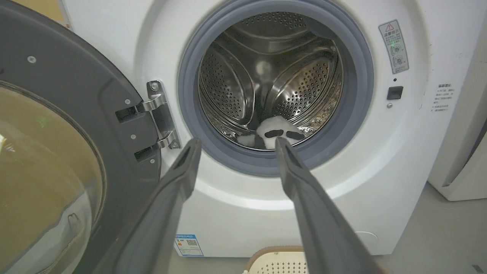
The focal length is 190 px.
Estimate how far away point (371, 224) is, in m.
0.429
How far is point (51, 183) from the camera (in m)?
0.192
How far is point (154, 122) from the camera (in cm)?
35.8
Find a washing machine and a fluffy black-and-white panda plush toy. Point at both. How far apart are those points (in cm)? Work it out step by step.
Washing machine: at (169, 71), depth ≈ 32.4 cm
Fluffy black-and-white panda plush toy: at (276, 128), depth ≈ 52.0 cm
Gap in the image plane ≈ 24.3 cm
Depth gap = 52.0 - 32.4 = 19.6 cm
Total distance = sqrt(gap in the image plane^2 + depth gap^2) = sqrt(24.3^2 + 19.6^2) = 31.2 cm
